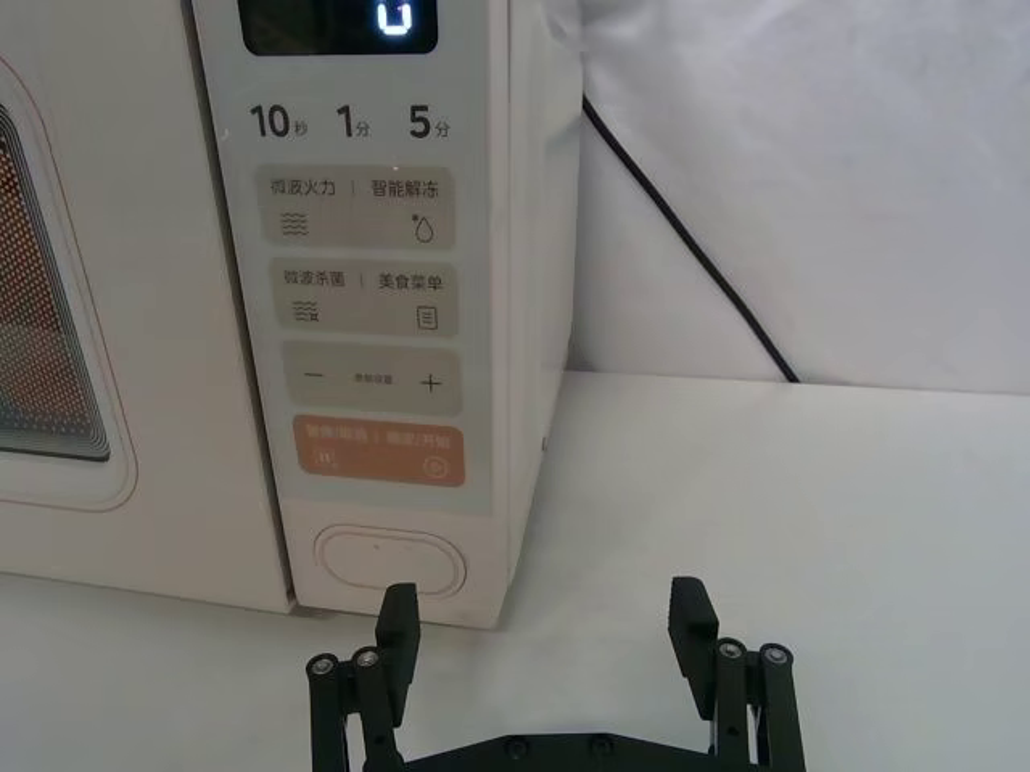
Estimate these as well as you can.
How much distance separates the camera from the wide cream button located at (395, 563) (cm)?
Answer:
23.1
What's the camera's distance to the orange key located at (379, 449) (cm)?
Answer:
21.0
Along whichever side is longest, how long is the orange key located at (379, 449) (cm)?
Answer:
5.8
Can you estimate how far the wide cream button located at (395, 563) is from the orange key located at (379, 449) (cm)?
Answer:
4.9
